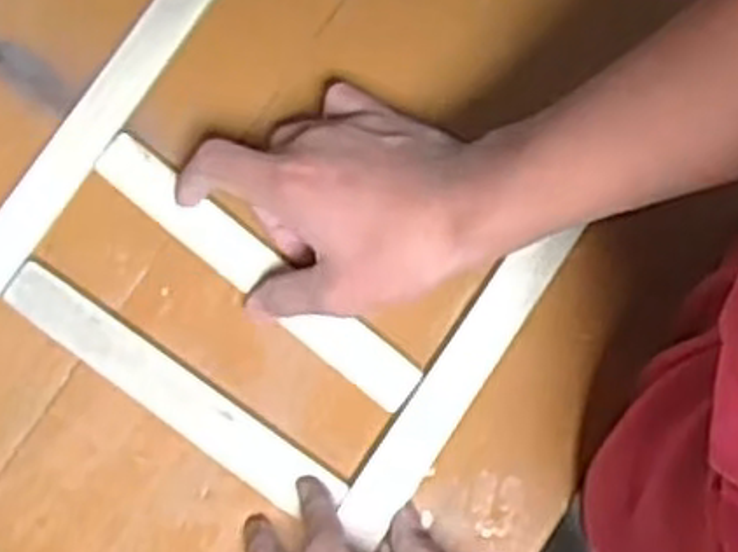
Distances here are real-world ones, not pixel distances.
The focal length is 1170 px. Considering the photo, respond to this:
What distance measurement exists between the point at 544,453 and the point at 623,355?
6.6 centimetres

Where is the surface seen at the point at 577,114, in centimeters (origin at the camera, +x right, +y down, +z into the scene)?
(8.3, -6.5, 46.9)

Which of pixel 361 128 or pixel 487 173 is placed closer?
pixel 487 173

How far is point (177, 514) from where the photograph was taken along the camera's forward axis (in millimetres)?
600

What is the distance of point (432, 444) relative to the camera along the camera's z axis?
1.976 feet

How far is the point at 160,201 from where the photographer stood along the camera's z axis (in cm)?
61.7

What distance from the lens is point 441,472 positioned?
0.601 metres

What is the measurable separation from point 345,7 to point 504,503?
0.280 meters

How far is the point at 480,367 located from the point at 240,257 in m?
0.137

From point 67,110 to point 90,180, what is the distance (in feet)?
0.150

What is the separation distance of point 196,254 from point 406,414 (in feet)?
0.454

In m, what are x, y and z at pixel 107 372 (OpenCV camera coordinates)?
(-0.135, 0.050, 0.601)

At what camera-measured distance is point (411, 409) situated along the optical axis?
23.74 inches

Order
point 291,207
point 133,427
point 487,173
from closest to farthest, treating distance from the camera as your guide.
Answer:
point 487,173 < point 291,207 < point 133,427

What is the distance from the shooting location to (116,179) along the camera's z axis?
618 mm

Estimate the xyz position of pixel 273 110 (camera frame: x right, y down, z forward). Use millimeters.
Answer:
(-52, -91, 638)

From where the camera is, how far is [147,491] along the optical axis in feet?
1.973

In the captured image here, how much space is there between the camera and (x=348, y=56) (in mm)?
644

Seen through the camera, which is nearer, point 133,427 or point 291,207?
point 291,207

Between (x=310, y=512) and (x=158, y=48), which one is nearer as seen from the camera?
(x=310, y=512)

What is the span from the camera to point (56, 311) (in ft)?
1.982

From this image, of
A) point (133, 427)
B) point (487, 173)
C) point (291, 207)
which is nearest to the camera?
point (487, 173)

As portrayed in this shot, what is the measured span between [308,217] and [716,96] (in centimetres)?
19.5
